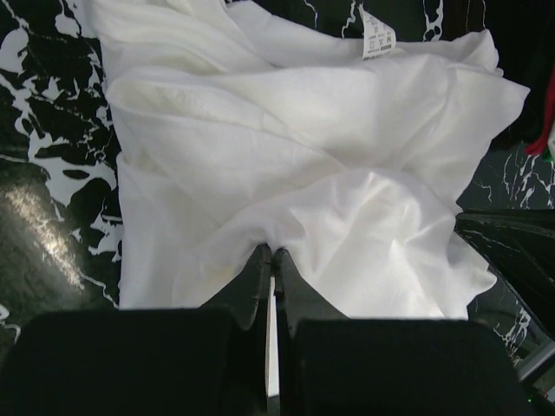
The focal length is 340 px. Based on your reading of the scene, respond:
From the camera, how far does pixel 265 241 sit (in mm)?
150

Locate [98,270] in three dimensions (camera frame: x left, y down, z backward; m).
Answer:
(0.090, 0.030, -0.167)

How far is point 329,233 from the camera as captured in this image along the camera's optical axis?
169mm

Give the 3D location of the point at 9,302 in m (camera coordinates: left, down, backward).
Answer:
(0.124, 0.042, -0.154)

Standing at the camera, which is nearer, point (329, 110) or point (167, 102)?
point (167, 102)

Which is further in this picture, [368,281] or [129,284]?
[368,281]

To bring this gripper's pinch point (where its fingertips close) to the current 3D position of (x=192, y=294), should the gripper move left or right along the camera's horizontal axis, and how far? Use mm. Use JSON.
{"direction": "left", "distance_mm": 39}

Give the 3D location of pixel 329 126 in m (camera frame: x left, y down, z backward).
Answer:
(-0.027, -0.045, -0.181)

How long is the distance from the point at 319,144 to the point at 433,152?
82 mm

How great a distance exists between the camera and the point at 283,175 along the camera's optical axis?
0.171 metres

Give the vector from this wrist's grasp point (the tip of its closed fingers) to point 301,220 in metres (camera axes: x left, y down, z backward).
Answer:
(-0.013, -0.015, -0.012)

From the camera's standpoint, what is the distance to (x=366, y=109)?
0.612ft

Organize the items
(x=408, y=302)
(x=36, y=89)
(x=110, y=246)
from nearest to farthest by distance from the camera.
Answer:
(x=36, y=89) → (x=110, y=246) → (x=408, y=302)

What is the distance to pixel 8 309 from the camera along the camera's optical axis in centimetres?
15.5

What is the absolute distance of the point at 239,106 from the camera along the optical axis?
0.510 feet

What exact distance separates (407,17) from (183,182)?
16.4 centimetres

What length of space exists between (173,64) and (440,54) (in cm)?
16.1

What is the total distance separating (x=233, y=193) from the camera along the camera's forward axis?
16.2 centimetres

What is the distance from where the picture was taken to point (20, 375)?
30 millimetres

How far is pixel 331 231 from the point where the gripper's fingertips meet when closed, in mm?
36

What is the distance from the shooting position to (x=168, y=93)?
0.141m

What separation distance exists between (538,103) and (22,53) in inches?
12.81

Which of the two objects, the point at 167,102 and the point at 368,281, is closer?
the point at 167,102

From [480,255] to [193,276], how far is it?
0.580 feet

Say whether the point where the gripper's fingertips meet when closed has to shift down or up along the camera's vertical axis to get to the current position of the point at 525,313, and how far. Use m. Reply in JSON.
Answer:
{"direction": "down", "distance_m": 0.110}

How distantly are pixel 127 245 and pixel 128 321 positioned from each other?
0.467ft

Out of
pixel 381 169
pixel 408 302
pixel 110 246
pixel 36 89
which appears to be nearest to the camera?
pixel 36 89
